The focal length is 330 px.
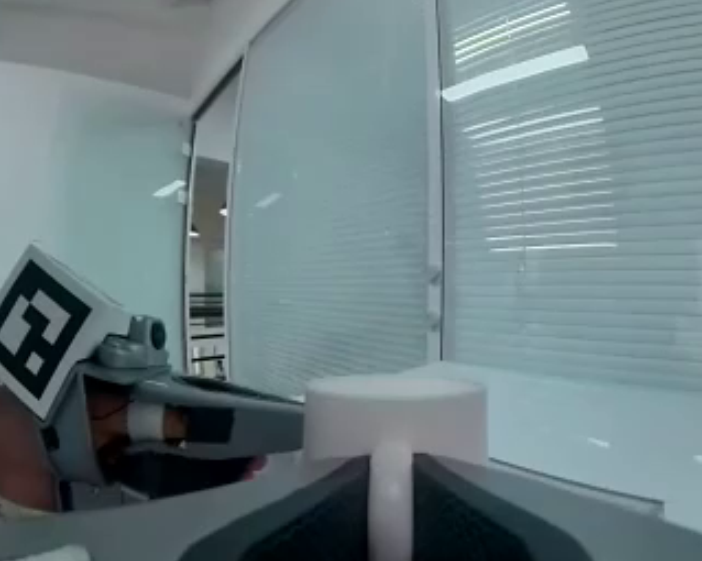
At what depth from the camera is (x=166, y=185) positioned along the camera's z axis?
8.237 ft

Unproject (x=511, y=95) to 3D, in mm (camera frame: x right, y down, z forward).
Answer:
(305, -372, 564)

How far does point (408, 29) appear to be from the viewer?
2.543ft

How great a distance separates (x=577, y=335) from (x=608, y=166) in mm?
288

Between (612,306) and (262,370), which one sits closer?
(612,306)

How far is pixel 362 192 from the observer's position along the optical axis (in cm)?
87.6

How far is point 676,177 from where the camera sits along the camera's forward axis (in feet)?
1.15

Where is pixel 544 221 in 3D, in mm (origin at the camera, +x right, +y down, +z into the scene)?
(332, -108, 512)

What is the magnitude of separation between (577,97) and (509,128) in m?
0.14

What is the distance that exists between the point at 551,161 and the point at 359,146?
0.53 m

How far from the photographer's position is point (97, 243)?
7.351 ft

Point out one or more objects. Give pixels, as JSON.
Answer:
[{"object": "cup", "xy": [397, 414]}]

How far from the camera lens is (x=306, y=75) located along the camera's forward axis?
1.16 metres

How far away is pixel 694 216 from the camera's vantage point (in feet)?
1.09

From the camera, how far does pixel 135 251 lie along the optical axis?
239.2 cm

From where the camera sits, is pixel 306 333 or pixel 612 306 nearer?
pixel 612 306

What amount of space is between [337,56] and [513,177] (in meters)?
0.80

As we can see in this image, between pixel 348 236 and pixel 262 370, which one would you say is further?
pixel 262 370
